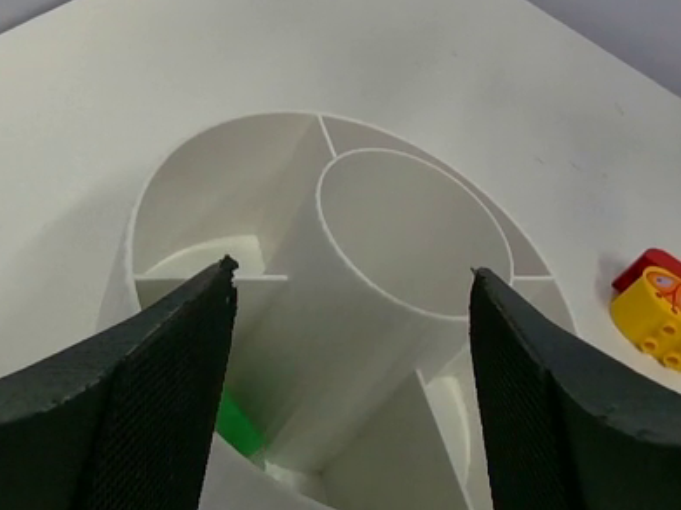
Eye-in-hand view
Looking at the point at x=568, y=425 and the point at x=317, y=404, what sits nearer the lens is the point at x=568, y=425.
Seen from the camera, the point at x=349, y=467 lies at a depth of 218 mm.
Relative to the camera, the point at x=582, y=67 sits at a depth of 642 mm.
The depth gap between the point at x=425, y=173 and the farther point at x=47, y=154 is 96 mm.
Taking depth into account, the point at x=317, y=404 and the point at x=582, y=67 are 549 mm apart.
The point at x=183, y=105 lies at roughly 366 mm from the camera.
